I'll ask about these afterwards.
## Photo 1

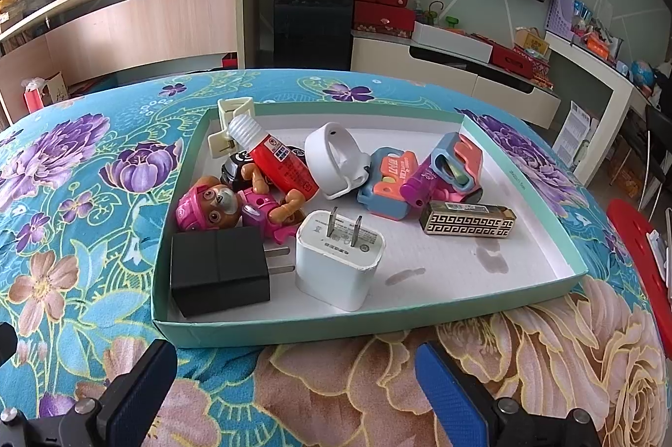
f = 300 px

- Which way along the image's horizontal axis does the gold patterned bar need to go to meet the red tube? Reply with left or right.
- left
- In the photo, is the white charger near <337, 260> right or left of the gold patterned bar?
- left
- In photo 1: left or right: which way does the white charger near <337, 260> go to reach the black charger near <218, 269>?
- left
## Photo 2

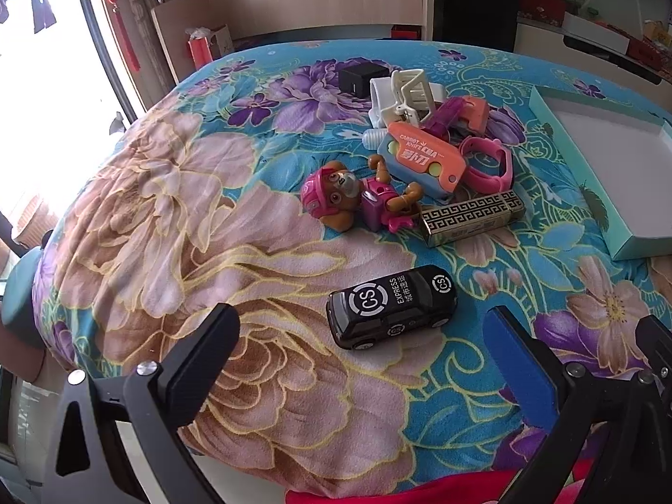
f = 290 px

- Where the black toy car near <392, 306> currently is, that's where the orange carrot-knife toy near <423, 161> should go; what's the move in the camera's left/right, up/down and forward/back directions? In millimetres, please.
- left 31mm, down 84mm, back 71mm
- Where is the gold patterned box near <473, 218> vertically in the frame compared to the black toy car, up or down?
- up
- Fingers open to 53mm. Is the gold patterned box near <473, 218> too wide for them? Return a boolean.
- false
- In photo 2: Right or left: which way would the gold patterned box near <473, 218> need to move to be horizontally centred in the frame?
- left
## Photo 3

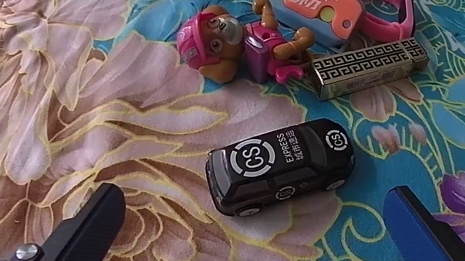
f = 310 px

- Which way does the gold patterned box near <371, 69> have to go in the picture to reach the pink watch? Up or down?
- up
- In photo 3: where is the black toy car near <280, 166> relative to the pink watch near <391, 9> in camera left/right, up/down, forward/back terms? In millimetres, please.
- left 100mm, down 99mm, back 99mm
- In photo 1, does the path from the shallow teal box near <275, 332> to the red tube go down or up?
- up
